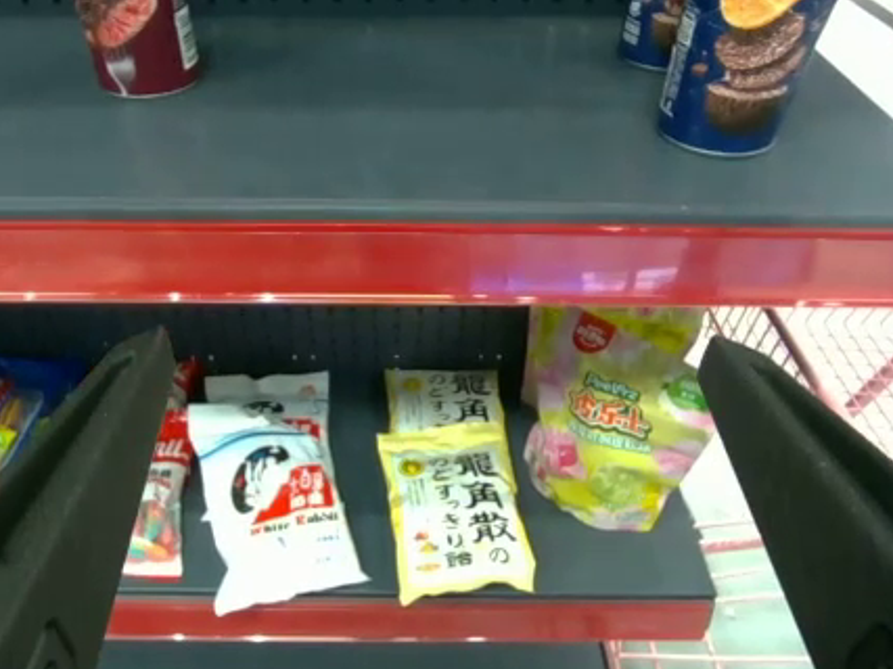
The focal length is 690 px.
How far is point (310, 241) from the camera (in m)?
0.320
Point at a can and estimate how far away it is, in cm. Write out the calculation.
Pixel: (747, 38)
Endpoints: (673, 49), (798, 84)
Apparent span = sqrt((798 - 673)^2 + (84 - 49)^2) = 130 px
Real span ≈ 6.2 cm
Depth = focal length * real span / apparent span = 690 * 6.2 / 130 = 32.9 cm
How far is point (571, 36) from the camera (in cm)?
48.8
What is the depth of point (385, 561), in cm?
62.1
